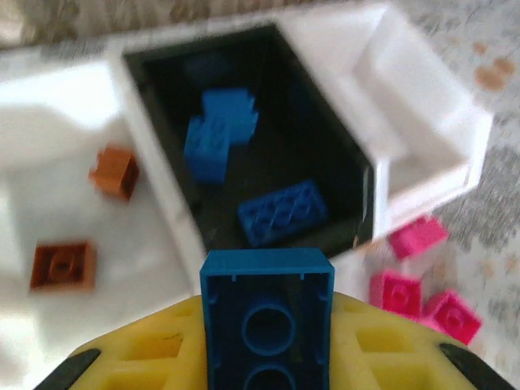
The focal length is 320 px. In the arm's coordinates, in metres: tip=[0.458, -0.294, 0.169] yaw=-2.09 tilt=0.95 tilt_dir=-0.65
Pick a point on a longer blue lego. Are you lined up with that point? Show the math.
Longer blue lego: at (268, 296)
Where the gripper would land if lowered straight down: (268, 311)
Error right in the picture ≈ -0.003 m
Error up in the picture ≈ 0.002 m
Picture right, in the arm's axes = (cos(yaw), sin(yaw)) = (cos(-2.09), sin(-2.09)) = (-0.496, -0.868)
Picture up, in the arm's axes = (-sin(yaw), cos(yaw)) = (0.868, -0.496)
Move = error right · picture right + error up · picture up = -0.003 · (-0.496, -0.868) + 0.002 · (0.868, -0.496) = (0.003, 0.002) m
New position = tip + move = (0.458, -0.294) + (0.003, 0.002) = (0.461, -0.292) m
Length of the move = √(0.003² + 0.002²) = 0.004 m
Lined up (within 0.02 m)? 0.004 < 0.02, so yes
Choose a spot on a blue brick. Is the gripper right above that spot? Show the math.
Blue brick: at (284, 213)
Where the gripper would land if lowered straight down: (268, 311)
Error right in the picture ≈ 0.035 m
Error up in the picture ≈ 0.087 m
Picture right, in the arm's axes = (cos(yaw), sin(yaw)) = (cos(-2.09), sin(-2.09)) = (-0.496, -0.868)
Picture up, in the arm's axes = (-sin(yaw), cos(yaw)) = (0.868, -0.496)
Move = error right · picture right + error up · picture up = 0.035 · (-0.496, -0.868) + 0.087 · (0.868, -0.496) = (0.058, -0.074) m
New position = tip + move = (0.458, -0.294) + (0.058, -0.074) = (0.516, -0.368) m
Length of the move = √(0.058² + (-0.074)²) = 0.094 m
Lined up (within 0.02 m)? 0.094 ≥ 0.02, so no
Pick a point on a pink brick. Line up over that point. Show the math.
Pink brick: at (396, 292)
Where the gripper would land if lowered straight down: (268, 311)
Error right in the picture ≈ 0.119 m
Error up in the picture ≈ 0.031 m
Picture right, in the arm's axes = (cos(yaw), sin(yaw)) = (cos(-2.09), sin(-2.09)) = (-0.496, -0.868)
Picture up, in the arm's axes = (-sin(yaw), cos(yaw)) = (0.868, -0.496)
Move = error right · picture right + error up · picture up = 0.119 · (-0.496, -0.868) + 0.031 · (0.868, -0.496) = (-0.032, -0.119) m
New position = tip + move = (0.458, -0.294) + (-0.032, -0.119) = (0.426, -0.413) m
Length of the move = √((-0.032)² + (-0.119)²) = 0.123 m
Lined up before the move (within 0.02 m)? 0.123 ≥ 0.02, so no
